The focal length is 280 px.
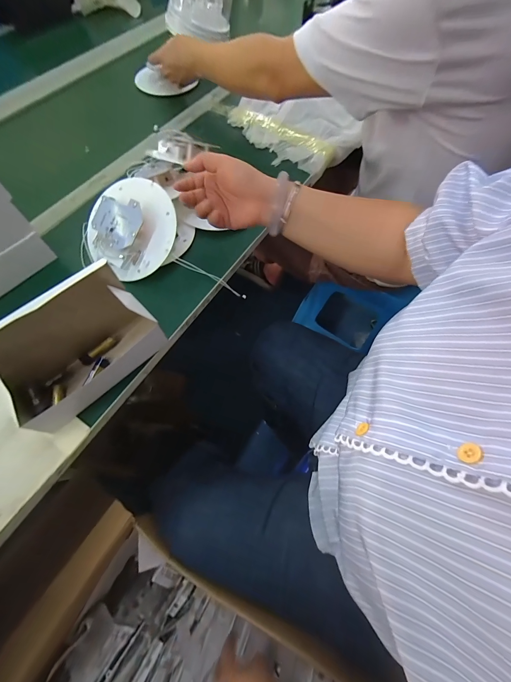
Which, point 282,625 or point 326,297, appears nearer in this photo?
point 282,625

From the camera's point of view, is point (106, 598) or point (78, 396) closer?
point (78, 396)

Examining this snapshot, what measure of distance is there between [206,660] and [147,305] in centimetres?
60.8

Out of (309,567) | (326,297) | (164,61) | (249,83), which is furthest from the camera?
(326,297)

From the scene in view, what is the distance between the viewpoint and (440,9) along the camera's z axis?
0.306 m

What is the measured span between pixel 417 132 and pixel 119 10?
0.957 m

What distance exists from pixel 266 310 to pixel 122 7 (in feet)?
3.286

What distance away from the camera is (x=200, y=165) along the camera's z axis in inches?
12.77

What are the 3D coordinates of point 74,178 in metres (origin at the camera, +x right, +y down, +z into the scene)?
(-0.519, -0.465, 0.795)

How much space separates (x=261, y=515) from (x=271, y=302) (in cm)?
89.3

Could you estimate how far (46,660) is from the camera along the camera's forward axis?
0.380 metres

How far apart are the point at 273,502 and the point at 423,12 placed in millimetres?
648

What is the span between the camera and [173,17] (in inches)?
23.58

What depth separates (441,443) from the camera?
17.7 cm

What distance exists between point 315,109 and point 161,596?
981mm

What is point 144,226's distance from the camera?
40.8 cm

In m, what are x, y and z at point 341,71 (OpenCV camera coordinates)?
(0.123, -0.385, 0.397)

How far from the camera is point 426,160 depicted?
0.453m

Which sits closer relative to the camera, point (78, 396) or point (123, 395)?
point (78, 396)

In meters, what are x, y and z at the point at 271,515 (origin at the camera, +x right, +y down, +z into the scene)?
(0.024, 0.257, 0.408)

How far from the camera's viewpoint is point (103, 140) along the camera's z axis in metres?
0.799

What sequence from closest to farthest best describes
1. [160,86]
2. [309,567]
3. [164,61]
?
[309,567] → [164,61] → [160,86]

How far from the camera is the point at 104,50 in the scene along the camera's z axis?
70.6 centimetres
